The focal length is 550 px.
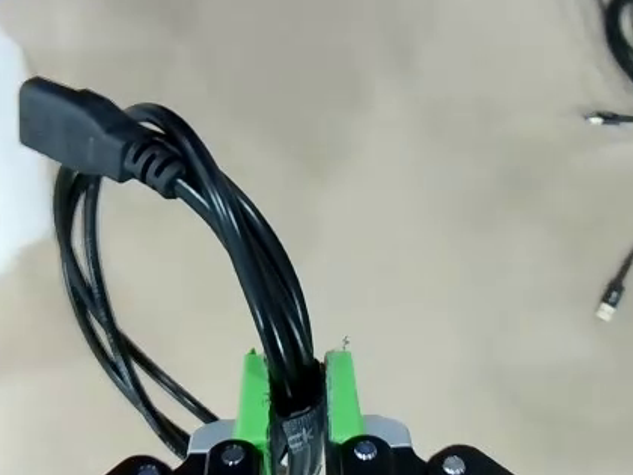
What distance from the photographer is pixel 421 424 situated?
431mm

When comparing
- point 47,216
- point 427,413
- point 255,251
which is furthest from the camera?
point 427,413

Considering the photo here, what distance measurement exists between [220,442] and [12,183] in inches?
11.13

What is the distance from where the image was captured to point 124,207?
0.410m

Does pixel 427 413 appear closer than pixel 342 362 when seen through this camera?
No

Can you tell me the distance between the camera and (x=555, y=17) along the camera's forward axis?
0.407 m

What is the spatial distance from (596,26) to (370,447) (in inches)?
17.41

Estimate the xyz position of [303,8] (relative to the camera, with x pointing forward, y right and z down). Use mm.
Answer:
(401, -9, -178)

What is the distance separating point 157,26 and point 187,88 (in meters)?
0.058

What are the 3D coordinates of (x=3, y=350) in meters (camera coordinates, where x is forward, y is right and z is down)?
(0.416, -0.272, 0.098)

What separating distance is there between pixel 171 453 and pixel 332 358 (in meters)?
0.342

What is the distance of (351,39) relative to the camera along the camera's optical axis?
40.4 cm

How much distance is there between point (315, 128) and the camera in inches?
16.11

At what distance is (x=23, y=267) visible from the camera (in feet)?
1.348

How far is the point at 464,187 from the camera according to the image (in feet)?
1.367

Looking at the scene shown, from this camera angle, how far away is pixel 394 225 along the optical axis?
1.369 feet

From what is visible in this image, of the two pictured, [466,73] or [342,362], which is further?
[466,73]

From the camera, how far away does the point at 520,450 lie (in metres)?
0.437

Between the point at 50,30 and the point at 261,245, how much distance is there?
372 millimetres

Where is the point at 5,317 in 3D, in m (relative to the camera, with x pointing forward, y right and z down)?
(0.414, -0.267, 0.068)

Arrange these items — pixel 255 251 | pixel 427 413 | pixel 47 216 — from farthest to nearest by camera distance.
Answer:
pixel 427 413 > pixel 47 216 > pixel 255 251

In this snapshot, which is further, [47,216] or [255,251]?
[47,216]

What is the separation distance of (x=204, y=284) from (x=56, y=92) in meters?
0.295
